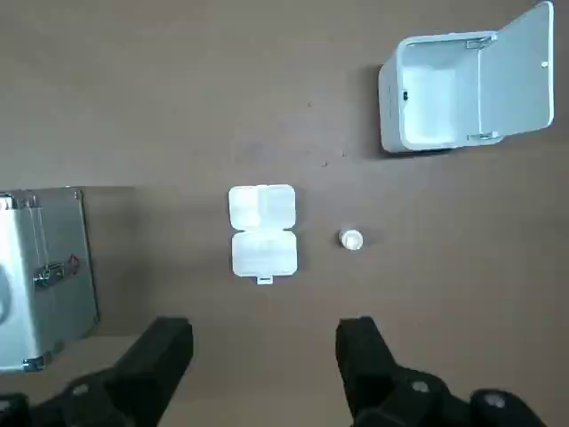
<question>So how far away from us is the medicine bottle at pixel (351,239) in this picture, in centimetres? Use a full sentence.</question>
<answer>The distance between the lens and the medicine bottle at pixel (351,239) is 55.1 centimeters.</answer>
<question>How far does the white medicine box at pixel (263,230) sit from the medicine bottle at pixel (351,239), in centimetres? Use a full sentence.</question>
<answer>The medicine bottle at pixel (351,239) and the white medicine box at pixel (263,230) are 14.8 centimeters apart.</answer>
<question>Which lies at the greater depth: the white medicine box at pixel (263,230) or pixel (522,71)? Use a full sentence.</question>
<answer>Looking at the white medicine box at pixel (263,230) and pixel (522,71), the one further back is the white medicine box at pixel (263,230).</answer>
